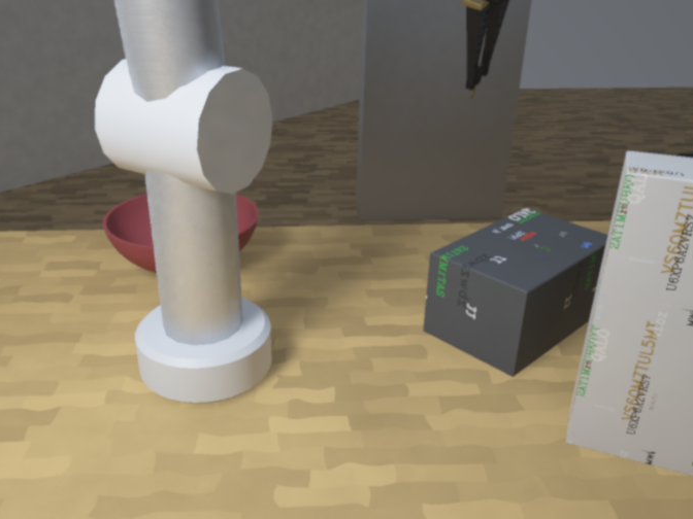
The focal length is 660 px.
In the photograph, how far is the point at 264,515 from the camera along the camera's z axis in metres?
0.348

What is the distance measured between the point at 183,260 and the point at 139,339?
0.241 ft

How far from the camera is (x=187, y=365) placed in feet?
1.347

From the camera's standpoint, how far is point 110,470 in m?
0.373

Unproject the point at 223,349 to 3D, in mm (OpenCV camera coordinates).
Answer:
(-79, 58, 422)

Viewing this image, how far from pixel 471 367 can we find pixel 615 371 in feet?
0.379

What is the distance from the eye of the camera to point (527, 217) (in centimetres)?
54.2

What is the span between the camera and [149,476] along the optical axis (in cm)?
37.0

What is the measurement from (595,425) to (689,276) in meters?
0.107

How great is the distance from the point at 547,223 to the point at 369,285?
153 millimetres

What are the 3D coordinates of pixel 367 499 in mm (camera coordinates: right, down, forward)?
(11, 130, 361)

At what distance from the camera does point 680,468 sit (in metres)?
0.386

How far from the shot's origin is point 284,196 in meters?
2.934

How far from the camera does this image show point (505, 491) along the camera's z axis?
1.214 ft

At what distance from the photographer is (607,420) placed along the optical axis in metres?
0.390

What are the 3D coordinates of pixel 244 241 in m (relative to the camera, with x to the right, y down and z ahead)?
(-0.088, -0.016, 0.572)
